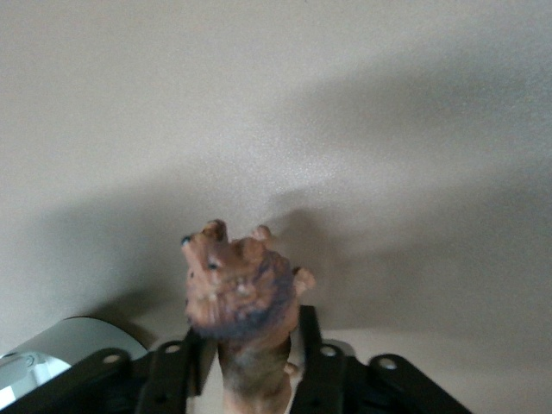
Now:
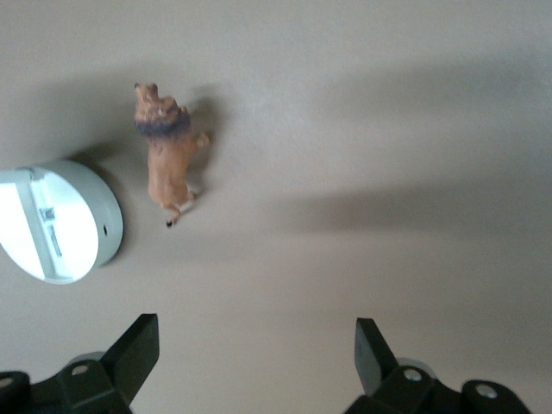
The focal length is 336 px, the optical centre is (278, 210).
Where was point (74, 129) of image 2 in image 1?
[95, 273]
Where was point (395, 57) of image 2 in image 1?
out of view
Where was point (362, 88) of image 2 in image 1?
out of view
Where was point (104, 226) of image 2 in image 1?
out of view
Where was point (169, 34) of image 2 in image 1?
[228, 112]
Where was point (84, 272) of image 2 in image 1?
out of view
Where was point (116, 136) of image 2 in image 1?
[157, 279]
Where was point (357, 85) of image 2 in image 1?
out of view
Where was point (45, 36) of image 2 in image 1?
[48, 146]
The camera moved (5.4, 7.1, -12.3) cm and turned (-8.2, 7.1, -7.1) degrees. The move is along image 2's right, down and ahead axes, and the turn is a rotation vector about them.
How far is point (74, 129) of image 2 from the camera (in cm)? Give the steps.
Same point in image 1: (95, 273)
Lens distortion: small
Without the rotation = (95, 273) rotated by (8.2, -7.1, 7.1) degrees = (36, 200)
Disparity in y = 200 − 129 = 71 px
Pixels from centre = 200 − 210 = -10 px
Depth = (focal length × move down − pixels from centre × move ahead) ÷ disparity = (336 × 7.1 − (-10) × (-12.3)) ÷ 71 = (2385.6 − 123) ÷ 71 = 2262.6 ÷ 71 = 31.9 cm
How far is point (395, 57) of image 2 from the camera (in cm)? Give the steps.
Same point in image 1: out of view, so can't triangulate
Depth ≈ 24.6 cm
